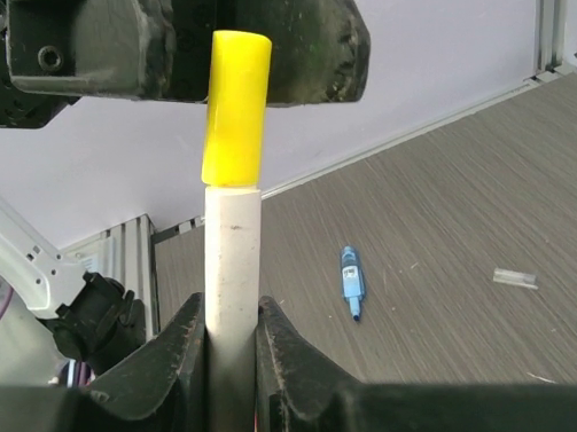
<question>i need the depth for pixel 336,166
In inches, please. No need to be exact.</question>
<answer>33 in</answer>
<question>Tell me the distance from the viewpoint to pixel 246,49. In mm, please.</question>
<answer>98 mm</answer>
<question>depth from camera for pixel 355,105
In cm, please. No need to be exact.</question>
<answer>85 cm</answer>
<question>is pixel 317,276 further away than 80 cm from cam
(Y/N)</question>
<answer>N</answer>
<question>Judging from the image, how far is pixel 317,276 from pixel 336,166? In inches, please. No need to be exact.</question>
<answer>10 in</answer>
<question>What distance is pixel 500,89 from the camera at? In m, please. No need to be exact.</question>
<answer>0.91 m</answer>
